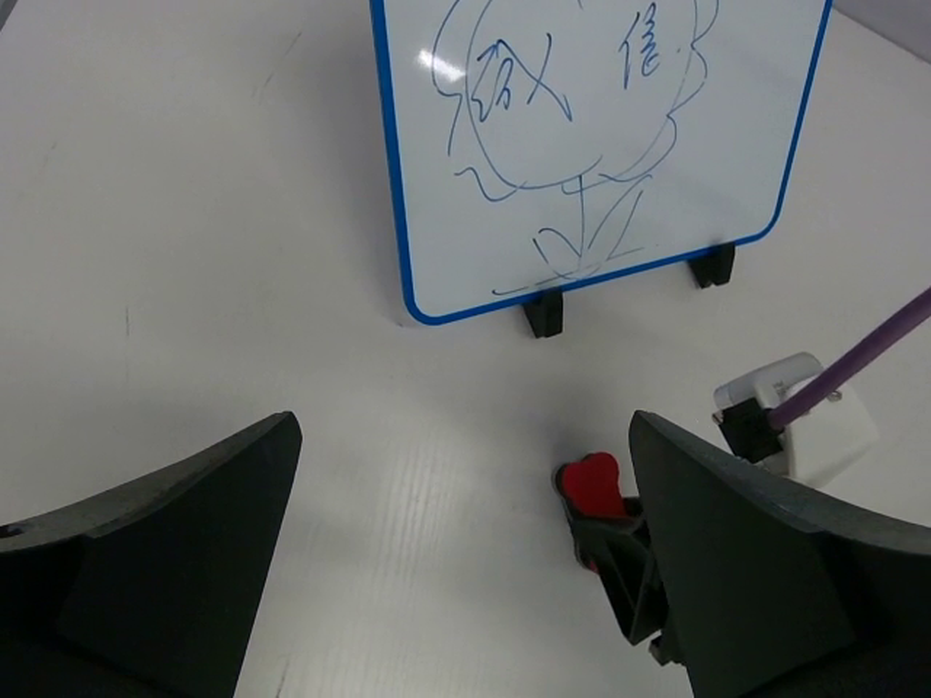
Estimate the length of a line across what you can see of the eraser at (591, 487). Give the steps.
True span ≈ 3.6 cm
Edge pixels: (560, 492), (618, 483)
Span in pixels = √((618 − 560)² + (492 − 483)²) = 59 px
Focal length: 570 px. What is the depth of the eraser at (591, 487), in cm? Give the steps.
Distance = focal length × true span ÷ span in pixels = 570 × 3.6 ÷ 59 = 34.8 cm
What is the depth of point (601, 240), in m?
0.366
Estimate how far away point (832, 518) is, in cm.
7.8
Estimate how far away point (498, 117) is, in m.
0.295
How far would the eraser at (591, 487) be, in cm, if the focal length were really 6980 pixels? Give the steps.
Distance = focal length × true span ÷ span in pixels = 6980 × 3.6 ÷ 59 = 425.9 cm
